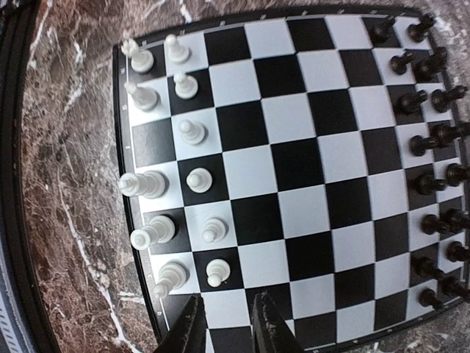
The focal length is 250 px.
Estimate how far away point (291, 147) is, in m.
0.161
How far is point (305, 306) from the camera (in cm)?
15.8
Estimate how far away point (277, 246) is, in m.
0.161
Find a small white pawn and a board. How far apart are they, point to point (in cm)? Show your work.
Small white pawn: pixel (217, 270), depth ≈ 15.9 cm
Board: pixel (313, 168), depth ≈ 15.9 cm
Gap across the image ≈ 9.2 cm
Depth gap = 15.9 − 15.9 = 0.0 cm
Distance = √(gap across the image² + depth gap²) = √(9.2² + 0.0²) = 9.2 cm
